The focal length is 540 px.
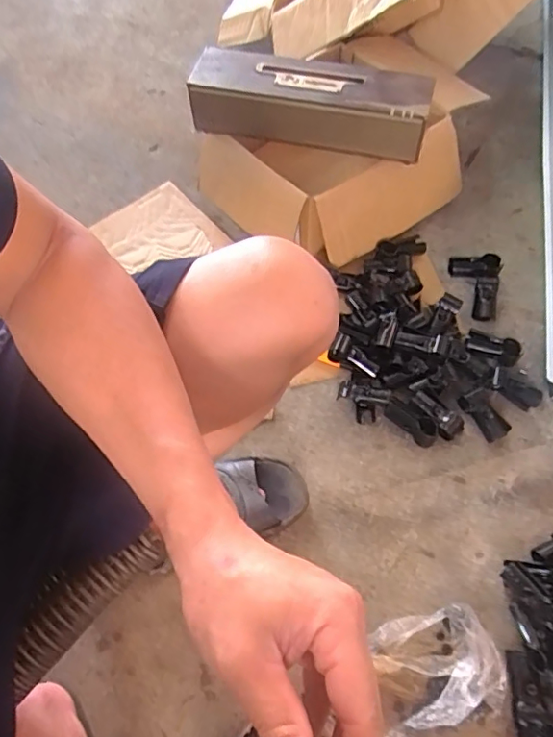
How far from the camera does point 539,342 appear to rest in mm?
852

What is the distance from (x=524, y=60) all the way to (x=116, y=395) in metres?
1.379

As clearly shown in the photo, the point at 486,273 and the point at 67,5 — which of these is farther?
the point at 67,5

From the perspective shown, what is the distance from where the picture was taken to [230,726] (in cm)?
61.4

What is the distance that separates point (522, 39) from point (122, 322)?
128.2cm

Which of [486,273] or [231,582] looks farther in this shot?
[486,273]

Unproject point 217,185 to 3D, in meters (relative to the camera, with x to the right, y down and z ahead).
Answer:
(-0.110, -0.343, 1.015)

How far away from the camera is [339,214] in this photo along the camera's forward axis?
0.857 m

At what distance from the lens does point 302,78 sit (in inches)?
33.63

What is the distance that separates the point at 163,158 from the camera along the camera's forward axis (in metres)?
1.131

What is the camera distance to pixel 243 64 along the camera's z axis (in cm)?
90.6

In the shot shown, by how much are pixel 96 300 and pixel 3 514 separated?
8.76 inches

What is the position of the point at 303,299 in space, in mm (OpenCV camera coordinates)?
(20, -52, 403)

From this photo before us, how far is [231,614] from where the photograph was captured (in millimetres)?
259

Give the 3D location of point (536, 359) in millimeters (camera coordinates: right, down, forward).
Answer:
(408, -13, 839)

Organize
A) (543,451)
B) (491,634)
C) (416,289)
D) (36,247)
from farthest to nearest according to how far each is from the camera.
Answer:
(416,289), (543,451), (491,634), (36,247)

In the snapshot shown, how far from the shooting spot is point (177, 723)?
24.23 inches

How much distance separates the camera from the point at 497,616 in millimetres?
665

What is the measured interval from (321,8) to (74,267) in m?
1.061

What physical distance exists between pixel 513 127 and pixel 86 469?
3.385ft

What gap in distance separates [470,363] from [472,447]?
0.422 ft

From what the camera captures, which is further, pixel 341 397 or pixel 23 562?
pixel 341 397

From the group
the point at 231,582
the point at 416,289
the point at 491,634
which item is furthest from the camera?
the point at 416,289
